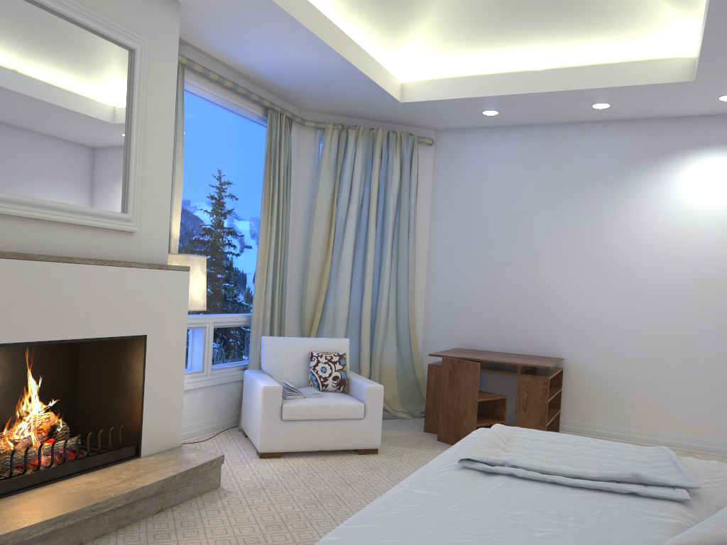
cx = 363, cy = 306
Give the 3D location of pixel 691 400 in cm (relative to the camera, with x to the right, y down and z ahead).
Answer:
(246, 71, 471)

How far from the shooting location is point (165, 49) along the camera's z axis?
127 inches

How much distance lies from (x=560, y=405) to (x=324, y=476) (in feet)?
7.80

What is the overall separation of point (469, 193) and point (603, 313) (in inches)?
58.9

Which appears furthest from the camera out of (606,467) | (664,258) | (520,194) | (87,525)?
(520,194)

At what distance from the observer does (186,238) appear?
413 centimetres

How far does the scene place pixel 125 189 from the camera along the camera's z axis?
302cm

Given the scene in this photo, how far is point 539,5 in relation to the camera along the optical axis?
13.4 feet

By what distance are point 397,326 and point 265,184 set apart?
5.45 ft

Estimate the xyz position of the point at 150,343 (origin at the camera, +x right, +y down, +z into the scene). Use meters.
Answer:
(-1.06, 0.18, 3.12)

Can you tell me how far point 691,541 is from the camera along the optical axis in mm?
1410

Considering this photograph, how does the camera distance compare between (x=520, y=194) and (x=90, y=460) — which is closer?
(x=90, y=460)

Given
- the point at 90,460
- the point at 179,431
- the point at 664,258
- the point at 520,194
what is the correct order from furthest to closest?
the point at 520,194 → the point at 664,258 → the point at 179,431 → the point at 90,460

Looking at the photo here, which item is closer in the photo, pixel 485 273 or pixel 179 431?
pixel 179 431

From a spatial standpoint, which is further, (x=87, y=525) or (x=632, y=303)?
(x=632, y=303)

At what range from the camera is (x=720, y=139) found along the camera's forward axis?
15.2 feet

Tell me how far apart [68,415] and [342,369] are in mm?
1746

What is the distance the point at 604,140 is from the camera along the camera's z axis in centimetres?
497

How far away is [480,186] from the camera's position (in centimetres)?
538

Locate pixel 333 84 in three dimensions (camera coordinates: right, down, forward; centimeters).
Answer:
(-21, -157, 445)

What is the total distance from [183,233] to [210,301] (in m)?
0.54

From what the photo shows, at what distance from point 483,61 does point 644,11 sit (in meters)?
1.09

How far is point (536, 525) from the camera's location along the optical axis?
1.54 m
